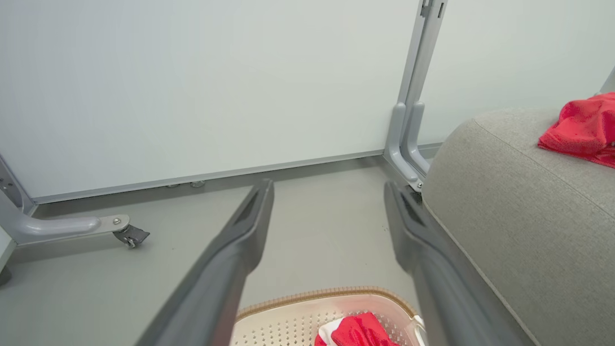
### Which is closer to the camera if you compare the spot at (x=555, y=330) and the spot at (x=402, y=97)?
The spot at (x=555, y=330)

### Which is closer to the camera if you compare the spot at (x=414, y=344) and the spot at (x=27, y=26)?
The spot at (x=414, y=344)

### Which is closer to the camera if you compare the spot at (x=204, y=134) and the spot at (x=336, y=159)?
The spot at (x=204, y=134)

